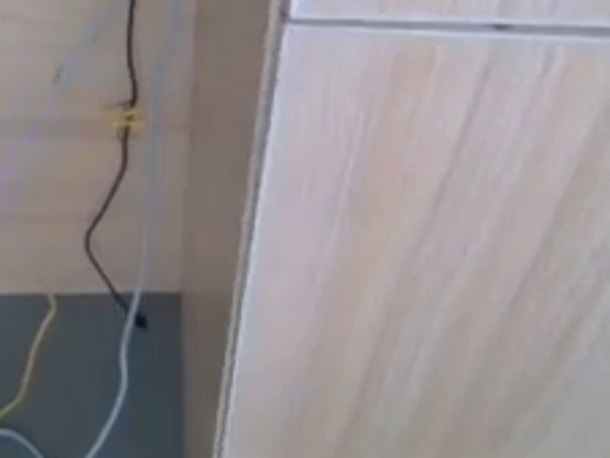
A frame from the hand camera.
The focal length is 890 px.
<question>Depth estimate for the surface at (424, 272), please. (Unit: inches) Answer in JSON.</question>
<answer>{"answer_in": 19.8}</answer>
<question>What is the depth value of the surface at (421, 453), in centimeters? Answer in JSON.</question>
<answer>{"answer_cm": 64.6}</answer>
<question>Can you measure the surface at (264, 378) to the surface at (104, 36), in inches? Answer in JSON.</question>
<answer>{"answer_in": 20.7}</answer>
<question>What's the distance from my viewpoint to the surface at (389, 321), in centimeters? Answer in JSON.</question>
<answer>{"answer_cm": 53.4}</answer>
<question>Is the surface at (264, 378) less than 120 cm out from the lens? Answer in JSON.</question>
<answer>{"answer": true}</answer>
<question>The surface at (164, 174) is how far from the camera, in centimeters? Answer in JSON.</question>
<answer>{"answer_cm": 110.7}</answer>
